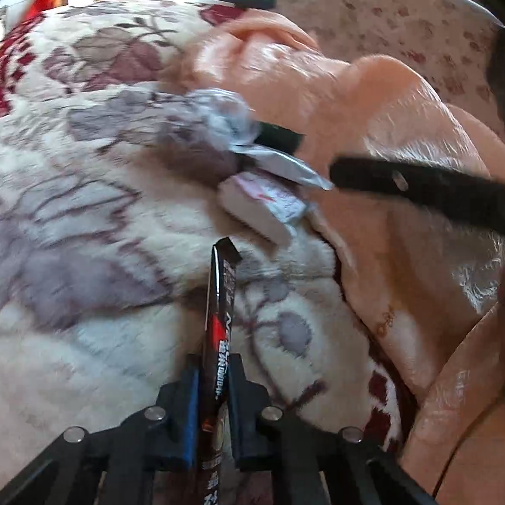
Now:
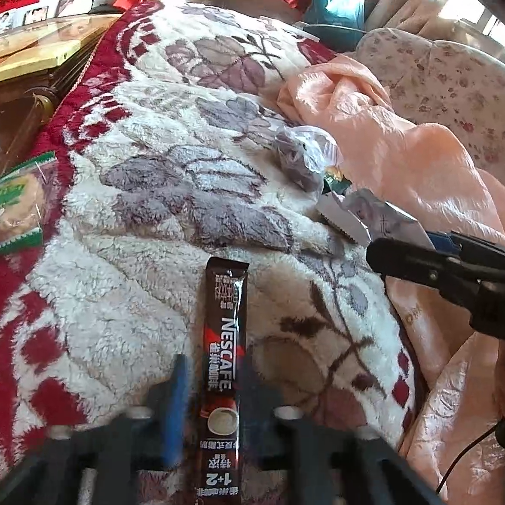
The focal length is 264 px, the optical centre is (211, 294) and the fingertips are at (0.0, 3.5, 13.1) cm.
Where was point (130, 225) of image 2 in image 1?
out of view
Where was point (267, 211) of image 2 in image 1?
[124, 252]
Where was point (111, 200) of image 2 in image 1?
out of view
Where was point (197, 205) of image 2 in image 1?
[29, 281]
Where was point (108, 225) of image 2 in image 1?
out of view
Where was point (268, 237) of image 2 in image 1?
[128, 294]
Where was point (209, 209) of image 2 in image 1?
[43, 282]
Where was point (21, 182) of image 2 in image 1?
out of view
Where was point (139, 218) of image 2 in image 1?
out of view
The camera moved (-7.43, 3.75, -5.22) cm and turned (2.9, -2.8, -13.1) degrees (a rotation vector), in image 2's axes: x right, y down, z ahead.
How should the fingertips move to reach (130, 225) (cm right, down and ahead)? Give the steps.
Match in image 1: out of view, so can't triangulate
Estimated depth ≈ 15.5 cm
Right of the camera ≈ -5.1 cm
Down from the camera ≈ -4.3 cm
From the fingertips = (right, down, depth) - fingertips = (-5.1, -4.3, 15.5) - (0.0, 3.5, 13.1) = (-5.1, -7.8, 2.4) cm
Would closing now pinch that exact spot? no
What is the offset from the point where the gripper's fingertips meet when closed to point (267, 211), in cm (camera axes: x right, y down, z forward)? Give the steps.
Match in image 1: (124, 252)
Lens distortion: small
Without the rotation = (124, 252) rotated by (-2.9, 2.8, 13.1) degrees = (149, 249)
Shift in x = 149 - 267 = -118 px
Pixels from centre = 149 - 211 = -62 px
Depth = (focal length · move right - pixels from centre · move ahead) / shift = (264 · (-7.43) - (-62) · (-5.22)) / (-118) = (-1961.52 - 323.64) / (-118) = -2285.16 / (-118) = 19.4 cm
Right of the camera ≈ 4.3 cm
Down from the camera ≈ -6.4 cm
From the fingertips = (right, down, depth) - fingertips = (4.3, -6.4, 19.4) - (0.0, 3.5, 13.1) = (4.3, -9.9, 6.3) cm
Would closing now pinch that exact spot? no
